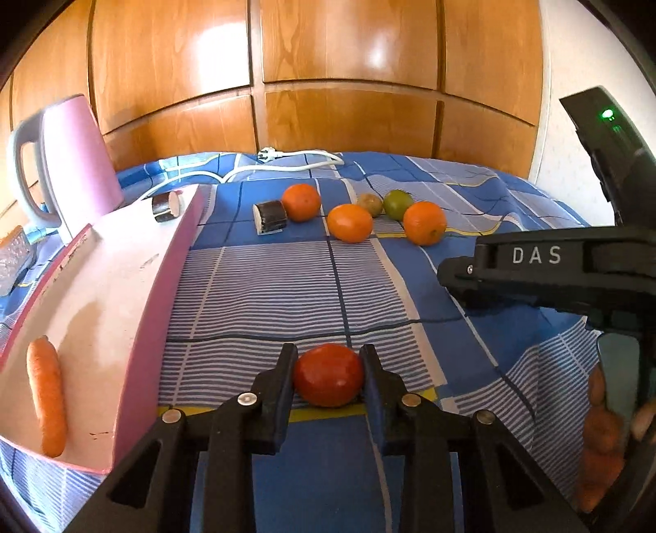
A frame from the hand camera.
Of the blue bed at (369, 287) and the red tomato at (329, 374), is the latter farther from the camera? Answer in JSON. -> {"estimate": false}
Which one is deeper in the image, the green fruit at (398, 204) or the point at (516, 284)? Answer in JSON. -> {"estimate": "green fruit at (398, 204)"}
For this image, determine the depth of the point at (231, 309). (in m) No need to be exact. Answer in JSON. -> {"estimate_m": 0.15}
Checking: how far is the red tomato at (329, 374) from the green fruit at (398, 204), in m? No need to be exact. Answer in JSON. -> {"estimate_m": 0.20}
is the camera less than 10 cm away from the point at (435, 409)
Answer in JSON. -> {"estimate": true}
